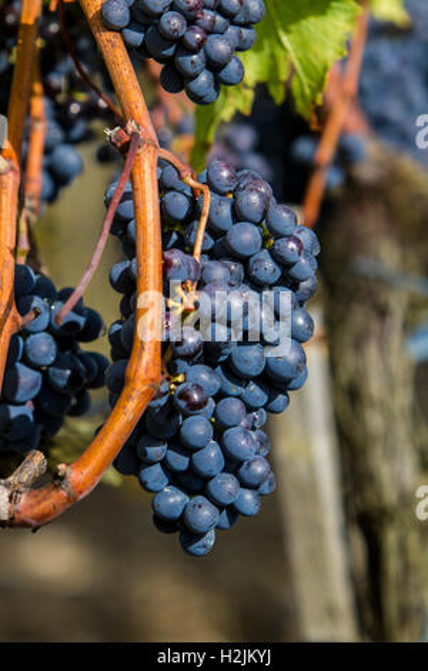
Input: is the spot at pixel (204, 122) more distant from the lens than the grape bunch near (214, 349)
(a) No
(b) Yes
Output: (b) Yes
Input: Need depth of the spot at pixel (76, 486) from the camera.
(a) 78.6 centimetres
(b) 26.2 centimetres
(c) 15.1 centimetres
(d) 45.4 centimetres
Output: (d) 45.4 centimetres
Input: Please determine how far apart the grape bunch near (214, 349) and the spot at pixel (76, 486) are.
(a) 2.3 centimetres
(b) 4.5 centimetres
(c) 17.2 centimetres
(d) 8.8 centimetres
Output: (d) 8.8 centimetres
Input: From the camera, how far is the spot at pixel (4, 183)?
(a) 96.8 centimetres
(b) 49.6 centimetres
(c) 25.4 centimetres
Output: (b) 49.6 centimetres
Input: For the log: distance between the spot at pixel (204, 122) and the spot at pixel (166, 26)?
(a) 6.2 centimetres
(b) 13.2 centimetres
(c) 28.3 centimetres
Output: (b) 13.2 centimetres
